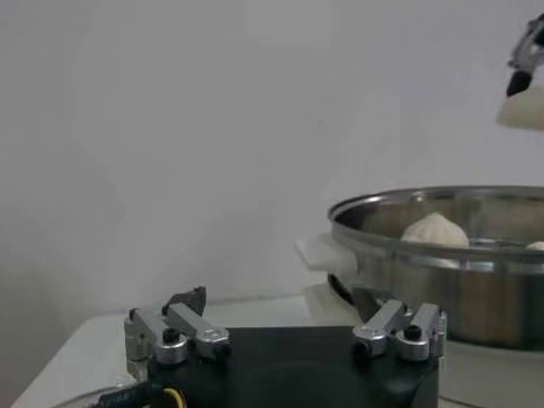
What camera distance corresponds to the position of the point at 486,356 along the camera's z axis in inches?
10.46

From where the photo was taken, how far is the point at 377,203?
0.485 metres

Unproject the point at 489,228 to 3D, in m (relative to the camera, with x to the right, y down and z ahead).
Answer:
(0.279, 0.032, 0.473)

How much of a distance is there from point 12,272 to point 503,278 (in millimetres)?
776

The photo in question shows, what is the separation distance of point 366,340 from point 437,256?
0.138m

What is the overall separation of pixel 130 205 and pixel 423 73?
1.921 ft

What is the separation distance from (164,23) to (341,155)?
38.4 centimetres

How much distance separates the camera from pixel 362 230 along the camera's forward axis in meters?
0.481

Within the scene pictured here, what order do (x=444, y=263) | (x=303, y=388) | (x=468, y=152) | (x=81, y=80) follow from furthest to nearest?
(x=468, y=152) > (x=81, y=80) > (x=444, y=263) > (x=303, y=388)

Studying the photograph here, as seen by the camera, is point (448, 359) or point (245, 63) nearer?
point (448, 359)

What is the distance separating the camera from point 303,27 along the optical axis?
0.630 metres

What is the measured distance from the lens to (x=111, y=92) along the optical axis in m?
0.623

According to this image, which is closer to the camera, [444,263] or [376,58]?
[444,263]

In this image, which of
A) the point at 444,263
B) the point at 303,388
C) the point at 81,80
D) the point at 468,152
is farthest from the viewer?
the point at 468,152

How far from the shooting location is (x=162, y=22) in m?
0.609

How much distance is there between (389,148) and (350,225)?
11.29 inches

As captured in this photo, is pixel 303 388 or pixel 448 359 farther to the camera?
pixel 448 359

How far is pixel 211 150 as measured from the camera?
656mm

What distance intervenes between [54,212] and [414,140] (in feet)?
2.228

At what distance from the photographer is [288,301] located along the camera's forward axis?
2.294 feet

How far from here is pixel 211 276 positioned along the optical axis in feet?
2.304

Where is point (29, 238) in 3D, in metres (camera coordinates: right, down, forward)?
(-0.452, 0.065, 0.659)

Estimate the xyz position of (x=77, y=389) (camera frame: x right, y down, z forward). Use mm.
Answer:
(-264, 251, 479)
